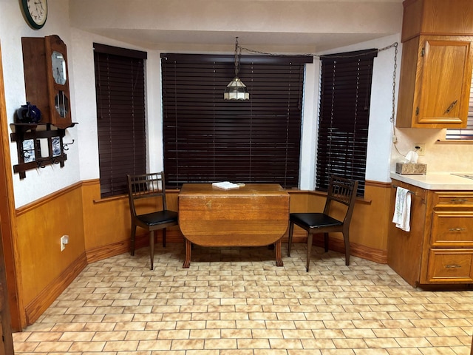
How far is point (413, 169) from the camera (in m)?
3.137
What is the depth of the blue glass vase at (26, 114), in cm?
222.5
